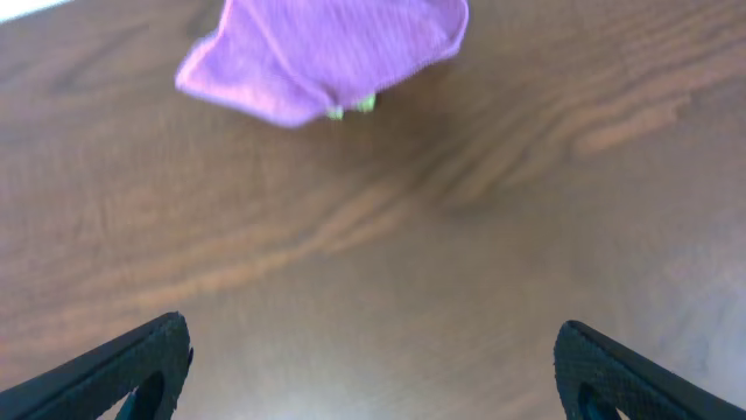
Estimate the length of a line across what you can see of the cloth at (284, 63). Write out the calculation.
Physical span ≈ 19.6 cm
Opposite edges: (182, 63), (431, 63)
Span in the image = 431 - 182 = 249 px
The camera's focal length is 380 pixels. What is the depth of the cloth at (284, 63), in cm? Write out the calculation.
Depth = focal length × physical span / span in the image = 380 × 19.6 / 249 = 29.9 cm
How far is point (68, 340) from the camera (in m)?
0.29
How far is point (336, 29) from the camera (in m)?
0.28
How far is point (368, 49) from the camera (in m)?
0.29
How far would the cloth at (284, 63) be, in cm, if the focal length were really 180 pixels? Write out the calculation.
Depth = focal length × physical span / span in the image = 180 × 19.6 / 249 = 14.2 cm
